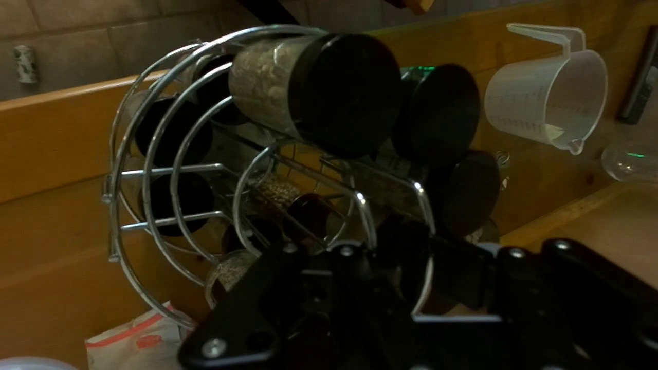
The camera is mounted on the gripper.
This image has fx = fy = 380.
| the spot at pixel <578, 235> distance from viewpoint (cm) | 70.7 |
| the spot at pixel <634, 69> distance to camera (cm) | 75.6 |
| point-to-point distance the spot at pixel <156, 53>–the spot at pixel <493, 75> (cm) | 96.5 |
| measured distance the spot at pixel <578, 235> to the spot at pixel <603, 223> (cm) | 6.5 |
